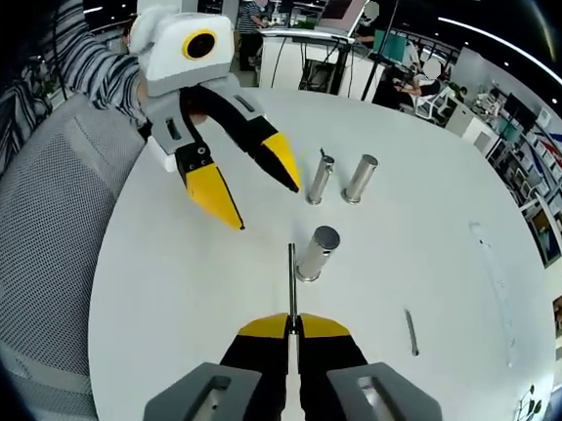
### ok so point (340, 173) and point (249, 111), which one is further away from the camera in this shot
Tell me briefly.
Comparing how far point (340, 173) and point (249, 111) are from the camera, the farther is point (340, 173).

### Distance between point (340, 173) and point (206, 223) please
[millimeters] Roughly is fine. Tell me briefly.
Measured point to point, point (340, 173) and point (206, 223) are 192 mm apart.

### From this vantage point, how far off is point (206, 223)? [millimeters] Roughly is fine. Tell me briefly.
From the lens, point (206, 223) is about 210 mm away.

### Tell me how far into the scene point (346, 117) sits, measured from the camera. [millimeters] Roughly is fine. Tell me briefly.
From where the picture was taken, point (346, 117) is about 415 mm away.

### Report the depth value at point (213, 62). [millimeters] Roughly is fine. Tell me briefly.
In this image, the depth of point (213, 62) is roughly 132 mm.

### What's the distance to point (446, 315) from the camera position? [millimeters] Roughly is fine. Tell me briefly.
Along the camera's viewing axis, point (446, 315) is 166 mm out.

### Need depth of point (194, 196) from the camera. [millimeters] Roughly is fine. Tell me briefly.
Point (194, 196) lies at roughly 121 mm from the camera.

